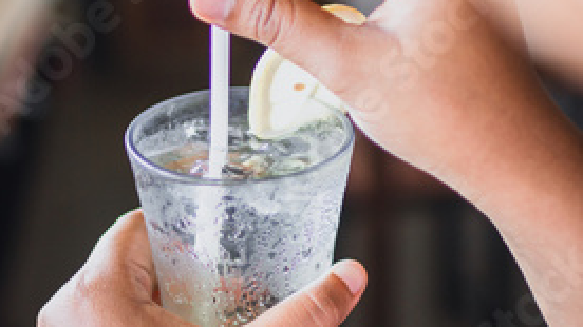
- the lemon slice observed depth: 55.4 cm
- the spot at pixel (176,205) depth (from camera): 53.8 cm
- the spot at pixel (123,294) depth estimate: 55.1 cm
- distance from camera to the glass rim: 52.3 cm
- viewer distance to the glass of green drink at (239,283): 55.1 cm
